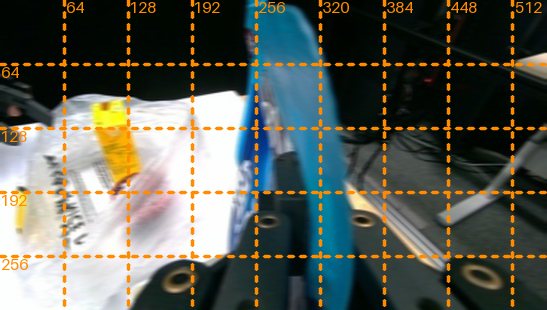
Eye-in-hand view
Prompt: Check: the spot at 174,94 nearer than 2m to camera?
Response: yes

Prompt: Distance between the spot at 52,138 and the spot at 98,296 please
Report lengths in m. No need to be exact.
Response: 0.29

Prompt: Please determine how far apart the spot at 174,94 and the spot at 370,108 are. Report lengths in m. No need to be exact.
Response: 1.08

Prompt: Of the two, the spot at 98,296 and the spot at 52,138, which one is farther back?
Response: spot at 52,138

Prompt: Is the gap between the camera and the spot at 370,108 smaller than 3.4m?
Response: yes

